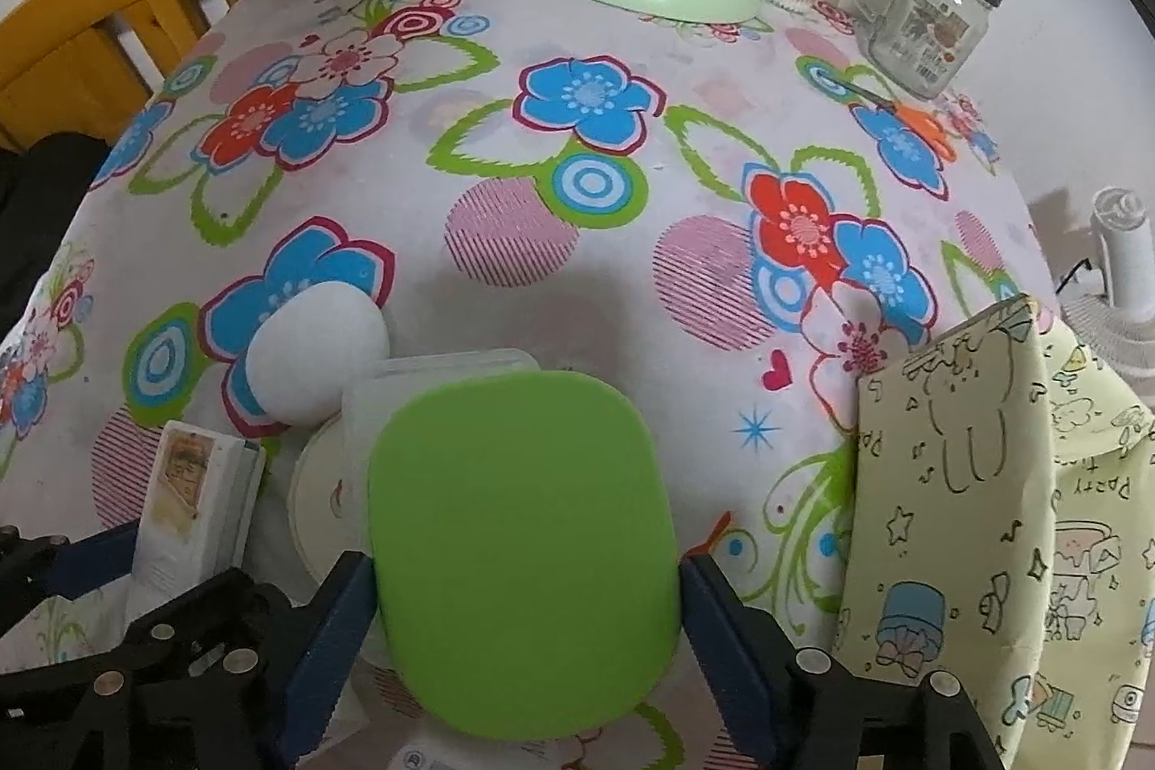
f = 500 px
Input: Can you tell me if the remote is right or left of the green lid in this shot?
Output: Left.
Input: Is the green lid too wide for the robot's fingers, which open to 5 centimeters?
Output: Yes.
